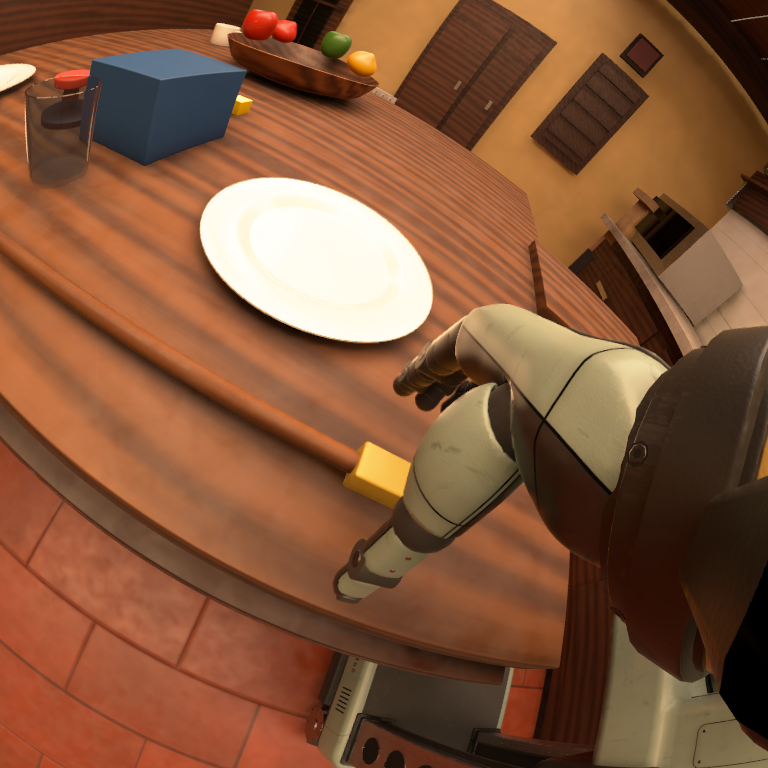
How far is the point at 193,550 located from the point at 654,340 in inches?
81.88

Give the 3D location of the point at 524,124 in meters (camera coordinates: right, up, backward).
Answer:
(1.193, 2.203, -2.415)

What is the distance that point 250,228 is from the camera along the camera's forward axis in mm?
327

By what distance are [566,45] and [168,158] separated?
3325 millimetres

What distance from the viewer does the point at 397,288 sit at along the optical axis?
0.379 m

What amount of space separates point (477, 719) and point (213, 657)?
2.341 feet

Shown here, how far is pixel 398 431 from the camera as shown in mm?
292

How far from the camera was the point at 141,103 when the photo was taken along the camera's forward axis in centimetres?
25.1

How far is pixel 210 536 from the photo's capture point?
182 millimetres

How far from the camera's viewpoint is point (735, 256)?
169.7 cm

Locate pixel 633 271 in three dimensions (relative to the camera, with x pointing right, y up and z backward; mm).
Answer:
(1644, 741, -1955)

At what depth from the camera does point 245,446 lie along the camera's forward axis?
223 millimetres

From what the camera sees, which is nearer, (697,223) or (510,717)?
(510,717)

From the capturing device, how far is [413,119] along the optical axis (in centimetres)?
104.9

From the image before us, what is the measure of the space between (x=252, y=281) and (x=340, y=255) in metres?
0.123

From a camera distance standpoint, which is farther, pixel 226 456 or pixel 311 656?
pixel 311 656

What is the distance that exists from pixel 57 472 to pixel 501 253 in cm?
71.1

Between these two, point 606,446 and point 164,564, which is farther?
point 164,564

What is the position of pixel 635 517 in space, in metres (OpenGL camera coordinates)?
(0.037, -0.019, -0.042)

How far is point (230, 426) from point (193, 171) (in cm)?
32.9

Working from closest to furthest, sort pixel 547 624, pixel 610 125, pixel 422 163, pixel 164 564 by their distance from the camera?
pixel 164 564, pixel 547 624, pixel 422 163, pixel 610 125

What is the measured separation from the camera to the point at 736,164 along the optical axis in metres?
1.791

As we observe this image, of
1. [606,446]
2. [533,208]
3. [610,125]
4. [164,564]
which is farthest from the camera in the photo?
[533,208]
